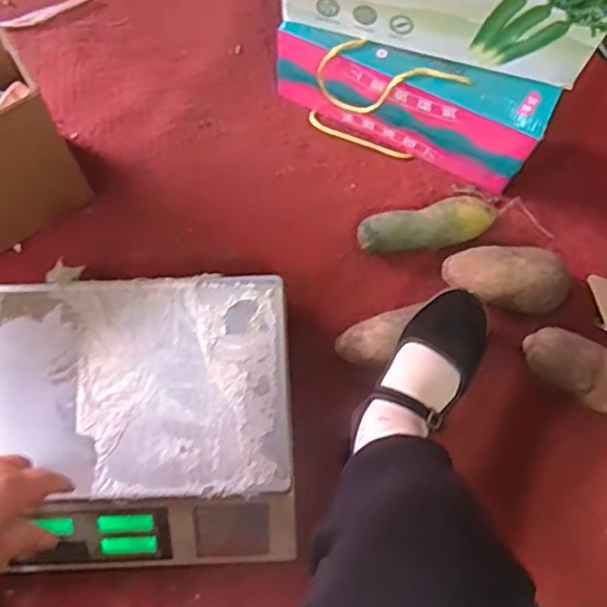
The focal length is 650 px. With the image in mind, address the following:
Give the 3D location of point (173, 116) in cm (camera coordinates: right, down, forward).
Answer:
(-18.2, -26.1, 89.1)

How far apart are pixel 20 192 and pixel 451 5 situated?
0.533 meters

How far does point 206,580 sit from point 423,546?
0.437 metres

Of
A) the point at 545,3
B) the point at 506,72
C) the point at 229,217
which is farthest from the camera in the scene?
the point at 229,217

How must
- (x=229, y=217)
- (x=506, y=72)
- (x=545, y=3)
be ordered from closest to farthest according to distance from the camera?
(x=545, y=3) → (x=506, y=72) → (x=229, y=217)

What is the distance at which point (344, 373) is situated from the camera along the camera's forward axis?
32.40 inches

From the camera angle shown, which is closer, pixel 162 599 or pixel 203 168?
pixel 162 599

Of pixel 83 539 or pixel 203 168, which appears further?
pixel 203 168

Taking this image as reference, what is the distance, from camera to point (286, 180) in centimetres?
86.2

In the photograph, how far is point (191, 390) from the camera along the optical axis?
68.6 cm

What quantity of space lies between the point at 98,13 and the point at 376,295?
60.0 centimetres

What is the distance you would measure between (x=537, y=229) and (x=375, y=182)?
0.216 m

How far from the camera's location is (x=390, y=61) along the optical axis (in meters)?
0.776

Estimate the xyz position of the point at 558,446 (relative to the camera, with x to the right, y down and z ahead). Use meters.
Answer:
(0.294, 0.165, 0.769)

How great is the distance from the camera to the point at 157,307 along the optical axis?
70.7 cm

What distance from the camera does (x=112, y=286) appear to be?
2.341ft

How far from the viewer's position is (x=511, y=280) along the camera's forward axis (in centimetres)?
76.3

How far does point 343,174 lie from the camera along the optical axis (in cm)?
87.1

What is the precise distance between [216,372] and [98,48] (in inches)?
21.69

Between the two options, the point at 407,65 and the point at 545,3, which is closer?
the point at 545,3

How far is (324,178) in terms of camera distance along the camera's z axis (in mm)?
869

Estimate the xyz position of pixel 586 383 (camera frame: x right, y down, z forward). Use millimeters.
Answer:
(323, 91, 760)
